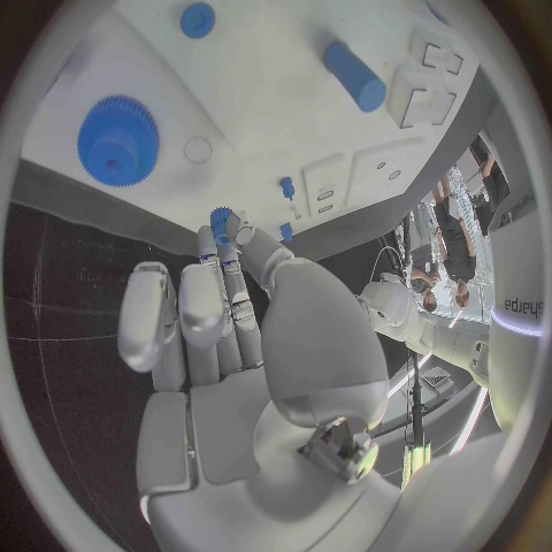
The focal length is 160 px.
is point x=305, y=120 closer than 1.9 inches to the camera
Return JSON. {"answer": false}
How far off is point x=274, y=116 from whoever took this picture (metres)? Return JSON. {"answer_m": 0.092}
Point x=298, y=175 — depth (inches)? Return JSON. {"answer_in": 6.6}
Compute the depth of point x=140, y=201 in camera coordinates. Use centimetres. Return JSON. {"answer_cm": 12.1}
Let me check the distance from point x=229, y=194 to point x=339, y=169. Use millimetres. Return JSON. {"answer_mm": 136}
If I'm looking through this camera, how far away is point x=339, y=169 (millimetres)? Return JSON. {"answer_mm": 163}
